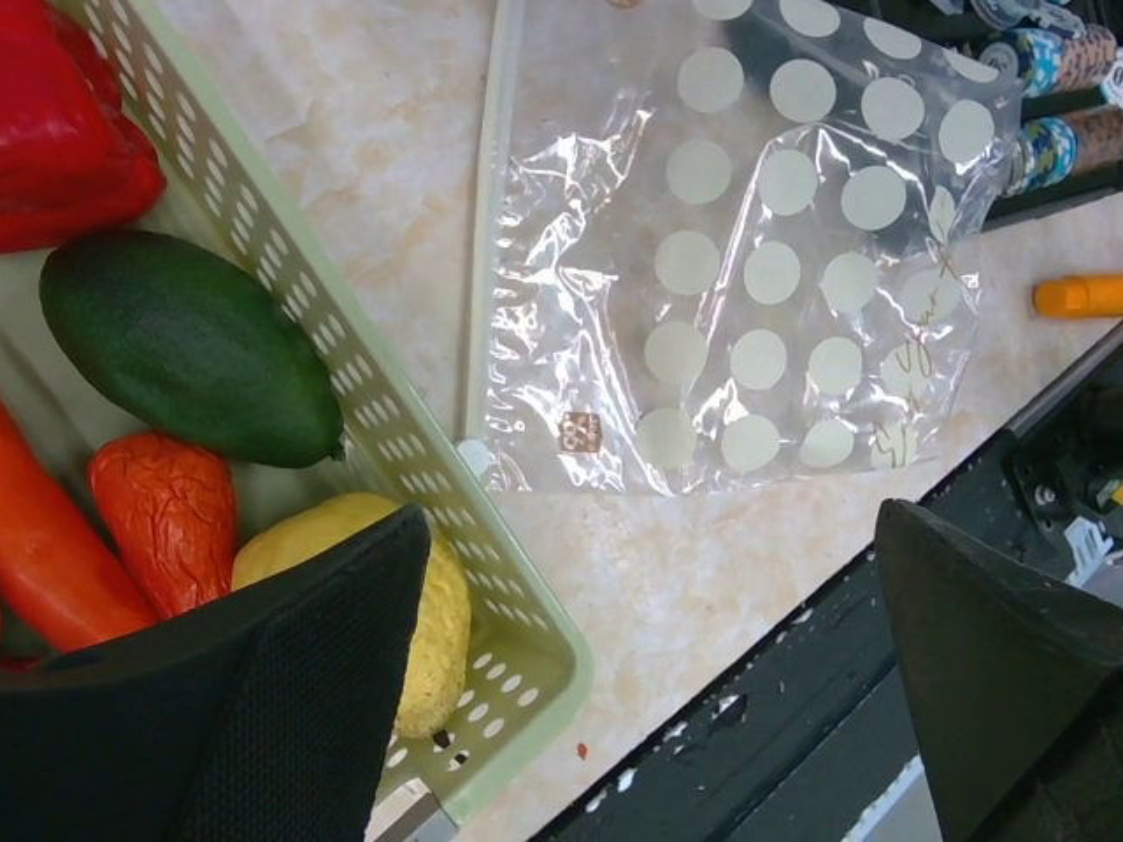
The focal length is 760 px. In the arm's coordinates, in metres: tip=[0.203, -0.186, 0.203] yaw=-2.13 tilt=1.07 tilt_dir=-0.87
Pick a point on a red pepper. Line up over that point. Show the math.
Red pepper: pixel (32, 171)
Going straight down, the gripper lands at: (495, 516)
Gap right in the picture: about -0.128 m
Gap up in the picture: about 0.093 m
Picture right, in the arm's axes = (cos(yaw), sin(yaw)) = (cos(-2.13), sin(-2.13)) = (-0.531, -0.848)
Picture up, in the arm's axes = (-sin(yaw), cos(yaw)) = (0.848, -0.531)
Move = gap right * picture right + gap up * picture up = -0.128 * (-0.531, -0.848) + 0.093 * (0.848, -0.531) = (0.147, 0.059) m
Goal = tip + move = (0.203, -0.186) + (0.147, 0.059) = (0.350, -0.127) m
Length of the move = sqrt(0.147^2 + 0.059^2) = 0.158 m
Lined up before the move (within 0.02 m)? 0.158 >= 0.02, so no
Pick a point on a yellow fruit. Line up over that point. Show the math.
Yellow fruit: pixel (439, 623)
Going straight down, the gripper lands at: (495, 516)
Gap right in the picture: about -0.012 m
Gap up in the picture: about -0.035 m
Picture right, in the arm's axes = (cos(yaw), sin(yaw)) = (cos(-2.13), sin(-2.13)) = (-0.531, -0.848)
Picture up, in the arm's axes = (-sin(yaw), cos(yaw)) = (0.848, -0.531)
Move = gap right * picture right + gap up * picture up = -0.012 * (-0.531, -0.848) + (-0.035) * (0.848, -0.531) = (-0.023, 0.029) m
Goal = tip + move = (0.203, -0.186) + (-0.023, 0.029) = (0.180, -0.157) m
Length of the move = sqrt((-0.023)^2 + 0.029^2) = 0.037 m
Lined up before the move (within 0.02 m)? 0.037 >= 0.02, so no
